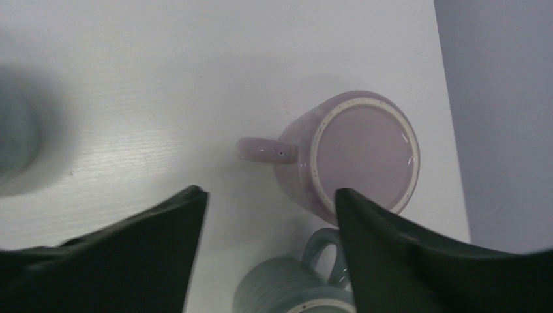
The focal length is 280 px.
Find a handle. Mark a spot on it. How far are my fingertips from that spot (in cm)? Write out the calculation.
Where the fingertips would meet: at (269, 189), depth: about 14.9 cm
Handle: at (256, 149), depth: about 26.2 cm
Forward = object depth - fingertip depth = 26.2 - 14.9 = 11.3 cm
Right of the fingertips: about -1.4 cm
Down from the fingertips: about -2.3 cm
Total distance = sqrt(forward^2 + right^2 + down^2) = sqrt(11.3^2 + (-1.4)^2 + (-2.3)^2) = 11.6 cm
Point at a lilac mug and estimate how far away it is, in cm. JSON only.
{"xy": [348, 146], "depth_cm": 20.2}
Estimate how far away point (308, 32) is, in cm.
28.5
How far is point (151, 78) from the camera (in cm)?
23.9
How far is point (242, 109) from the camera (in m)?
0.26
